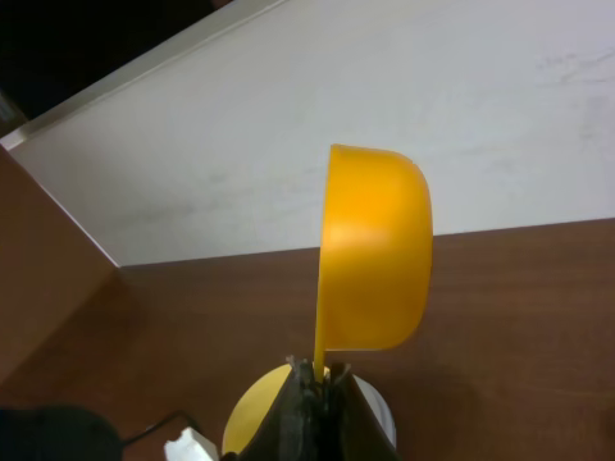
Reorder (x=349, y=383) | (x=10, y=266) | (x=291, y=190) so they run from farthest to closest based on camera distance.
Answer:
(x=10, y=266)
(x=291, y=190)
(x=349, y=383)

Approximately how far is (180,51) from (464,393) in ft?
1.854

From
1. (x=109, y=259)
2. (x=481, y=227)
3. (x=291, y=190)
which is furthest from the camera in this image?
(x=109, y=259)

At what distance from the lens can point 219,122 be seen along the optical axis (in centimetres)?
64.2

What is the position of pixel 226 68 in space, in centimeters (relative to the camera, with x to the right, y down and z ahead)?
(-11.0, -22.2, 57.4)

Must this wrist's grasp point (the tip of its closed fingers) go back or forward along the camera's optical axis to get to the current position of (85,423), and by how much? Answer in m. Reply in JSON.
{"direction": "forward", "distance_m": 0.138}

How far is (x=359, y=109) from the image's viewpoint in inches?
20.83

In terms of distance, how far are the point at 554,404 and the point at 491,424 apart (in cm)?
5.6

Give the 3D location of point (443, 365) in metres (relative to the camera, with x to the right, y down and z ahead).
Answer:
(0.144, 0.142, 0.429)

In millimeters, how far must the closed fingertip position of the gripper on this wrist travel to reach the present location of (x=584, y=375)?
366

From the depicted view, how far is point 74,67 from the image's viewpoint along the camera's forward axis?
84.1 cm

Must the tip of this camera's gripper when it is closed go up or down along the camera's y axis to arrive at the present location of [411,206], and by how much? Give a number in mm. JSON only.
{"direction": "up", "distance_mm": 40}

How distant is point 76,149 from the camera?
0.849 meters

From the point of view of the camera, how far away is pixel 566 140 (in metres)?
0.444

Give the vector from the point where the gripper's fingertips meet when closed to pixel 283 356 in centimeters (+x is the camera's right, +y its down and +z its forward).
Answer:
(-3.5, 13.2, 45.8)

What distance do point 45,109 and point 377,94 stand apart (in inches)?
31.91

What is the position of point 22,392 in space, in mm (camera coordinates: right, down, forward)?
(-533, 304, 800)

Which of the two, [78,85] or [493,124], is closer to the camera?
[493,124]

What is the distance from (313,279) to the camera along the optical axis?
66.2 cm

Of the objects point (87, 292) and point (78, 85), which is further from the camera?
point (87, 292)

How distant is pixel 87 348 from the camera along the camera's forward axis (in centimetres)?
82.2

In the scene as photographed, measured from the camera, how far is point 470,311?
468mm

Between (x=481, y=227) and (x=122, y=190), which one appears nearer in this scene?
(x=481, y=227)

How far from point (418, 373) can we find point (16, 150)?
3.222 ft

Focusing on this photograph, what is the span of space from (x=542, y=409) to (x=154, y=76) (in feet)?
2.136

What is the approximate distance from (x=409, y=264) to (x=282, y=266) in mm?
643

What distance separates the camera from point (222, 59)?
0.567m
